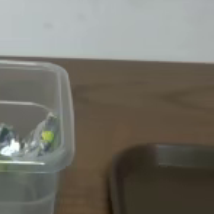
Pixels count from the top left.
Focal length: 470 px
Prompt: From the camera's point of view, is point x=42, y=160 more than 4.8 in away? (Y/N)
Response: Y

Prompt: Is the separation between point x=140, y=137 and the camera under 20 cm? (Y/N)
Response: N

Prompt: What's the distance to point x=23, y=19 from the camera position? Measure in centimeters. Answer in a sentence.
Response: Seen from the camera, point x=23, y=19 lies at a depth of 58.4 cm.

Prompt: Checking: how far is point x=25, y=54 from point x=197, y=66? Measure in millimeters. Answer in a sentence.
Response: The vector from point x=25, y=54 to point x=197, y=66 has a length of 223 mm.

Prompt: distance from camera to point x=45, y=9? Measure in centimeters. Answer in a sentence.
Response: The camera is separated from point x=45, y=9 by 58.2 cm.

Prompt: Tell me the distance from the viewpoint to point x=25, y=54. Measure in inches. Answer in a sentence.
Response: Point x=25, y=54 is at a depth of 23.8 in.

